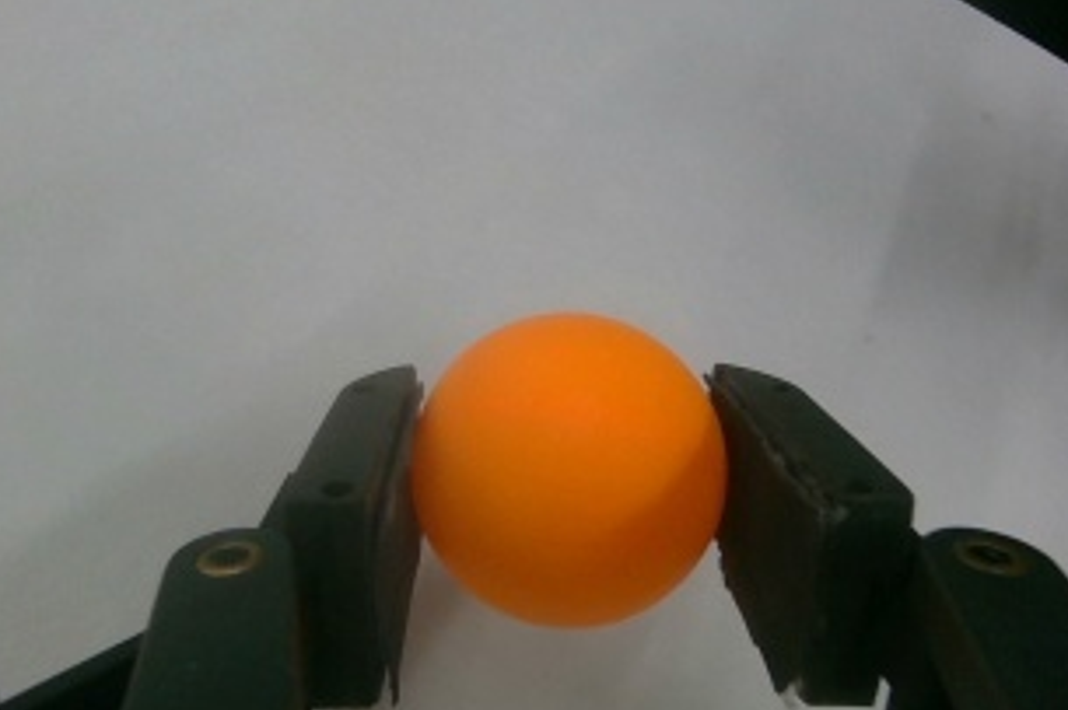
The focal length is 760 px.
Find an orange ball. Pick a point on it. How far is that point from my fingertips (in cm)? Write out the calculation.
Where the fingertips would meet: pixel (555, 432), depth: about 11.4 cm
Orange ball: pixel (569, 459), depth: about 7.4 cm
Forward = object depth - fingertip depth = 7.4 - 11.4 = -4.0 cm
Right of the fingertips: about -0.2 cm
Down from the fingertips: about 0.0 cm
Distance = sqrt(forward^2 + right^2 + down^2) = sqrt((-4.0)^2 + (-0.2)^2 + 0.0^2) = 4.0 cm
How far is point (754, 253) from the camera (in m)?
0.20
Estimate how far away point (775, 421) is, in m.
0.08
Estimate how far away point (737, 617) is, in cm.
14.5
